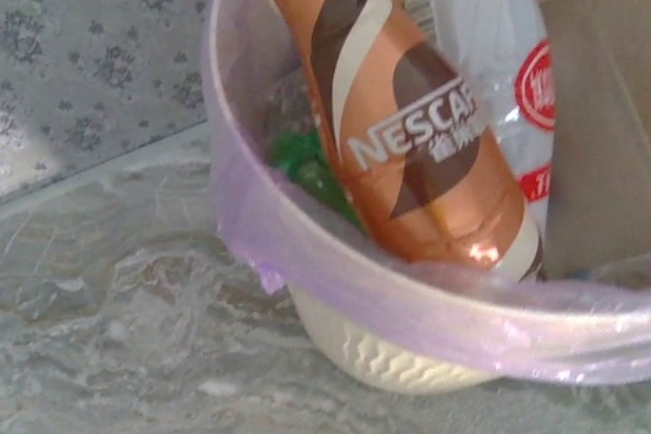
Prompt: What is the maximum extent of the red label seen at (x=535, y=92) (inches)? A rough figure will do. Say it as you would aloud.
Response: One inch

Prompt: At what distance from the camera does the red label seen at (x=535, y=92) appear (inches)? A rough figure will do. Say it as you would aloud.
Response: Eight inches

